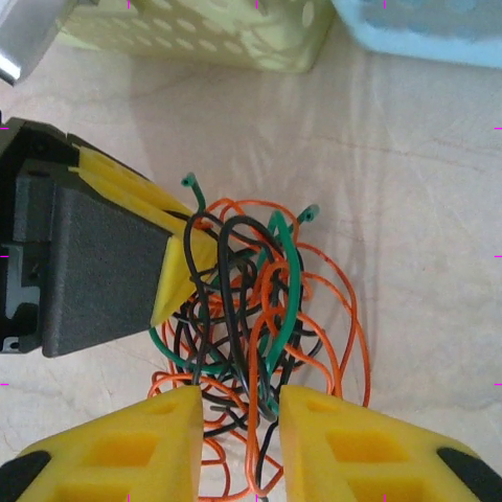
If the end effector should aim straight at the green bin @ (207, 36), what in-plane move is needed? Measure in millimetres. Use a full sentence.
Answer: Pointing the fingers straight at the green bin @ (207, 36) calls for a shift of 13 millimetres to the left and 78 millimetres up.
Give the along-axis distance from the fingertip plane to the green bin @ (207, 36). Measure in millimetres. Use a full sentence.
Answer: To be level with the green bin @ (207, 36), the gripper must still advance 129 millimetres.
